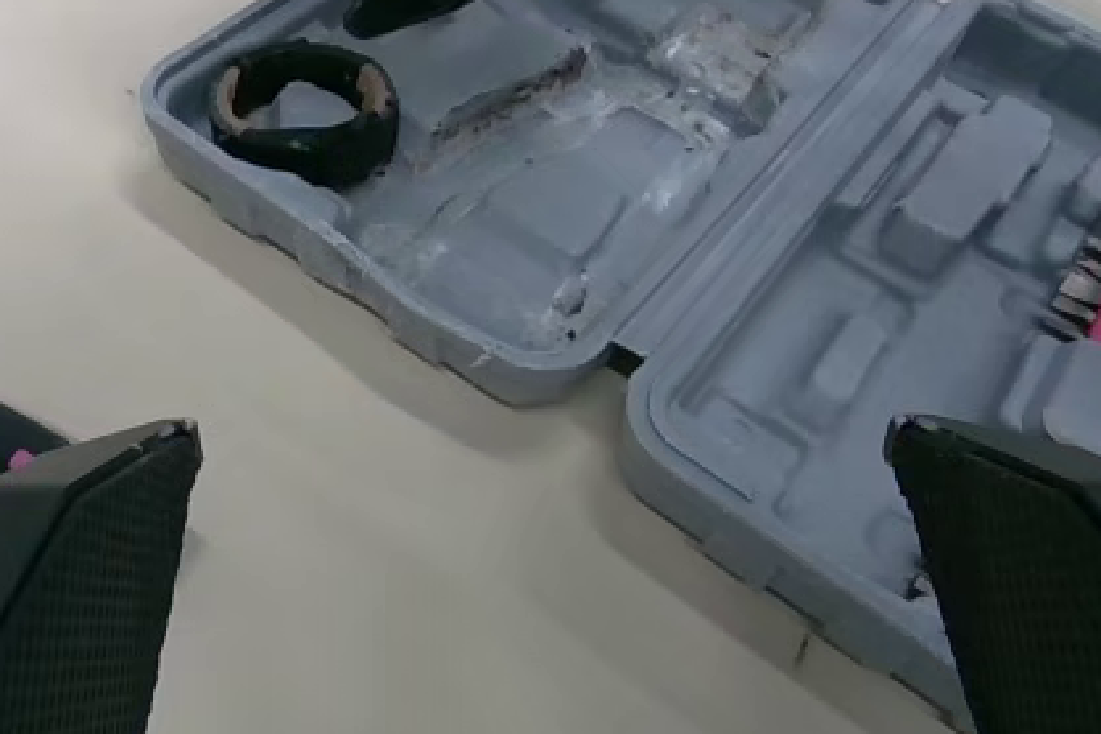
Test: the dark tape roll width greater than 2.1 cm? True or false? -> true
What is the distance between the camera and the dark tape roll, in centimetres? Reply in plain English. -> Somewhere near 22.5 cm.
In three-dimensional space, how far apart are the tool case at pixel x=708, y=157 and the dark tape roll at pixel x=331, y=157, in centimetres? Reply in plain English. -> They're about 9.4 cm apart.
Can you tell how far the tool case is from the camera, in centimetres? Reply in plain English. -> 25.5 cm or so.
